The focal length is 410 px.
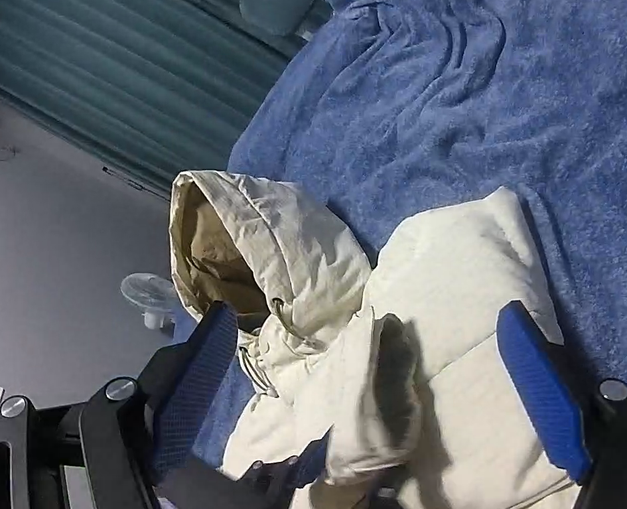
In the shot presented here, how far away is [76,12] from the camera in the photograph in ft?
5.909

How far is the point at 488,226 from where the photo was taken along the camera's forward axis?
0.936ft

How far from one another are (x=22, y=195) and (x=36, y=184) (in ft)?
0.488

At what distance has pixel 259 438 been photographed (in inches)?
19.88

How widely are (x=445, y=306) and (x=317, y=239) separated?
20.1 centimetres

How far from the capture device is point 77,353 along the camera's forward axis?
5.694ft

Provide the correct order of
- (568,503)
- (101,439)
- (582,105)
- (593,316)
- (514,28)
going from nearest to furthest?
(101,439)
(568,503)
(593,316)
(582,105)
(514,28)

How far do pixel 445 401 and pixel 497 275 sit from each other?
0.094 meters

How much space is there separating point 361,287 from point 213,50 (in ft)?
6.803

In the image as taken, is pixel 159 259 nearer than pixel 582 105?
No

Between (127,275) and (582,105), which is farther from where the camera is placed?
(127,275)

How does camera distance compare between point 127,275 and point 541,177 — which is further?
point 127,275

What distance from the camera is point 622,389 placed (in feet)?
0.219

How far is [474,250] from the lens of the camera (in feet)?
0.930

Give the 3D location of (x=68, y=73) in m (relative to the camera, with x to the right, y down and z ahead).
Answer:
(-1.577, -1.043, 2.049)

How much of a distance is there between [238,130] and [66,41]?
127.9 cm

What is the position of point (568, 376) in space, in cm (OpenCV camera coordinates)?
(5.5, 2.9, 7.5)

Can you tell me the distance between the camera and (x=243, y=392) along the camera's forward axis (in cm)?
65.7

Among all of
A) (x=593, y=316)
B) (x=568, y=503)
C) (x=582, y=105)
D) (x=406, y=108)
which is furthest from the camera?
(x=406, y=108)

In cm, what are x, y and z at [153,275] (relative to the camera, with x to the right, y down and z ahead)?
(-88.3, 13.3, 214.6)

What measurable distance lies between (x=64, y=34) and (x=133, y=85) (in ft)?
1.956

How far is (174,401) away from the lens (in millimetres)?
85

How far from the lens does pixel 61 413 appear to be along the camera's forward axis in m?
0.080
